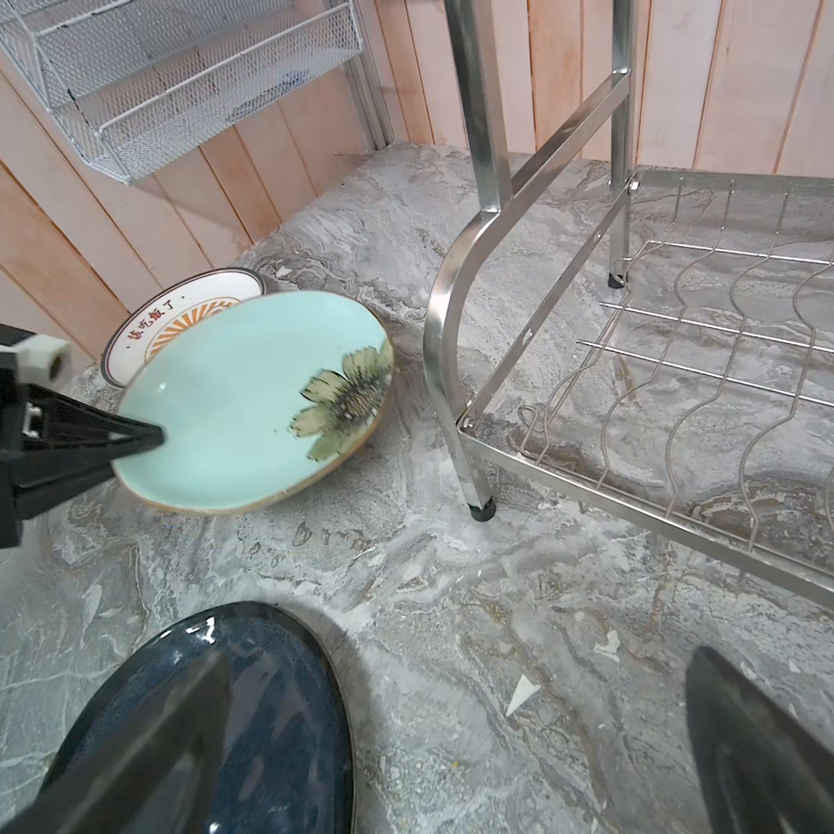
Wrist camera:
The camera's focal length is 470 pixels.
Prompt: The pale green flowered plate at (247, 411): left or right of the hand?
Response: left

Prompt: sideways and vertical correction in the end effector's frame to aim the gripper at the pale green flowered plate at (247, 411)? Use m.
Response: left by 0.156, then down by 0.075

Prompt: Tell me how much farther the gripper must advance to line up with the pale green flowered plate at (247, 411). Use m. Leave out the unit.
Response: 0.258

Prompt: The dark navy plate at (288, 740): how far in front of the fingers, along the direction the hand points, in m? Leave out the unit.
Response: 0.074

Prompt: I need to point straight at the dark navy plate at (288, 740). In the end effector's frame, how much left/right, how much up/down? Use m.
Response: left by 0.079, then down by 0.149

